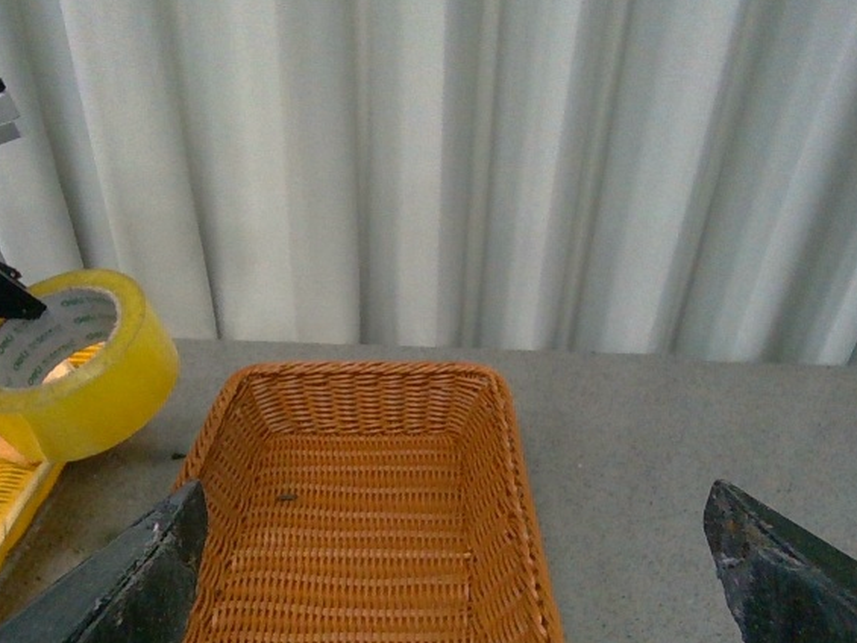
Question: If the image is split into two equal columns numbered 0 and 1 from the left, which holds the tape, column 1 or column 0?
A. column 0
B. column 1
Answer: A.

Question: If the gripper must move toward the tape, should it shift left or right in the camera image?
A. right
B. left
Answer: B.

